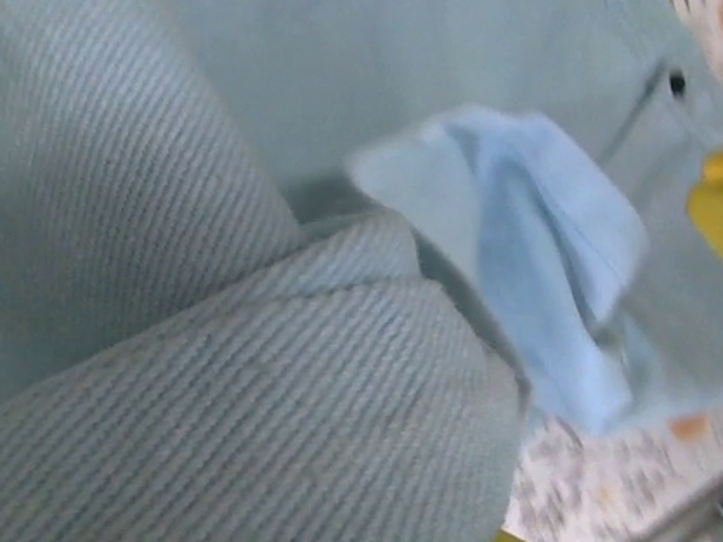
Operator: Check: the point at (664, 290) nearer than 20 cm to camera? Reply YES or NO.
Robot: NO
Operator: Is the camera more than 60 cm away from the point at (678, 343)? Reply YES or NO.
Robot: NO
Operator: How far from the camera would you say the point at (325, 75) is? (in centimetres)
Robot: About 38.3 cm
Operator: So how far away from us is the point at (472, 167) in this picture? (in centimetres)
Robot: About 27.7 cm
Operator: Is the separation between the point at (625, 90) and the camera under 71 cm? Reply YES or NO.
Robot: YES
